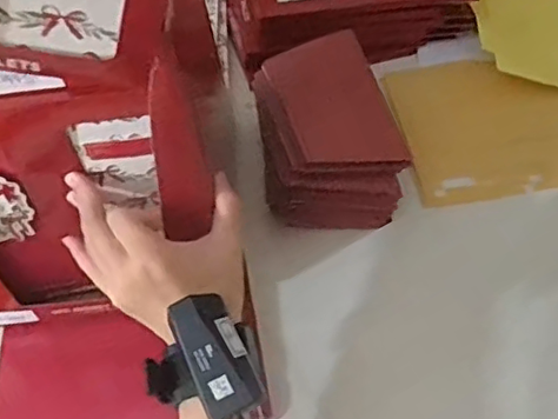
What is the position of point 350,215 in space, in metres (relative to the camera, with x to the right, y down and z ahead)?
(0.061, 0.006, 0.574)

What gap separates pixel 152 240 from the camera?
0.42 meters

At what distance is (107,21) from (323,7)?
1.344ft

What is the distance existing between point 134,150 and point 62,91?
0.06m

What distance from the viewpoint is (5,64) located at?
34.9 centimetres

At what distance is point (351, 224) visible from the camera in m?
0.58

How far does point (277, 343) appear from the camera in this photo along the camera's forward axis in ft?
1.72

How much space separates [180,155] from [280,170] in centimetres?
15.6

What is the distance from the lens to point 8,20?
32.9cm

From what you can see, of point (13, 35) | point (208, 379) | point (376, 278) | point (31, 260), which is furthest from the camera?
point (376, 278)

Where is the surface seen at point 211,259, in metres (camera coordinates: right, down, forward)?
(-0.042, 0.032, 0.431)

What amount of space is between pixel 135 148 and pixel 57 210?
7.4 cm

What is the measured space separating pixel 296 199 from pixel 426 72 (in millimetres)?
219

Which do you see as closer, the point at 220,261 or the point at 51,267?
the point at 220,261

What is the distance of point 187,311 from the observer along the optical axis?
1.251 ft

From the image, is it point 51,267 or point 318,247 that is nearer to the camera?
point 51,267

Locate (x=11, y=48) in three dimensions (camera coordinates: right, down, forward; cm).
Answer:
(-12.9, -7.8, 34.4)

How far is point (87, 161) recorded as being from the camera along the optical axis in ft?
1.50

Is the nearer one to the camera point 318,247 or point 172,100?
point 172,100

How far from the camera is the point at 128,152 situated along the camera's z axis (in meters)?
0.45

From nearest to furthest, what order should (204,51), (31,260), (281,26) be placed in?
(31,260), (204,51), (281,26)

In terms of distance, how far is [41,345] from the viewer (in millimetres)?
568

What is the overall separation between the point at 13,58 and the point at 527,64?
490 mm
